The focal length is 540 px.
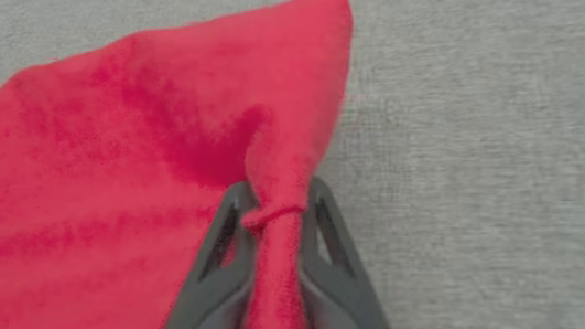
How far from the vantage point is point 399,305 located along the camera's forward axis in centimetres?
13.1

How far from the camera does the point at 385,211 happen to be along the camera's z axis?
14.8 centimetres

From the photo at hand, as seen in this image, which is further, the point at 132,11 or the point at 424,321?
the point at 132,11

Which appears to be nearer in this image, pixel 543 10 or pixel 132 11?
pixel 543 10

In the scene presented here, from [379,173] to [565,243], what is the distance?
0.049 metres

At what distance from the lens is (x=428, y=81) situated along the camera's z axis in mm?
177

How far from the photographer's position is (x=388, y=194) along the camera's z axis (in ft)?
0.495

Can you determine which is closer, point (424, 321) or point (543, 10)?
point (424, 321)

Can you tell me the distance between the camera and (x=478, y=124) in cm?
16.2

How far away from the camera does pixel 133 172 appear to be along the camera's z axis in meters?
0.150

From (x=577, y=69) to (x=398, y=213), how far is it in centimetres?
7.8

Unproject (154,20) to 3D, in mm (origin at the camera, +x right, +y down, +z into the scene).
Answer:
(-59, -62, 227)

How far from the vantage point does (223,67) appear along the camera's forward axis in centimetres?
13.6

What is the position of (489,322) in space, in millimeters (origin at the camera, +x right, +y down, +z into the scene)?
(44, 35, 125)

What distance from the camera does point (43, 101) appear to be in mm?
162

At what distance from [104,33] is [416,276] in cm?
16.8

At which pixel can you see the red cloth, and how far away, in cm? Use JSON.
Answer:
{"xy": [25, 202], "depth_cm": 14.7}

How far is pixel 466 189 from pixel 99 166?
0.334ft
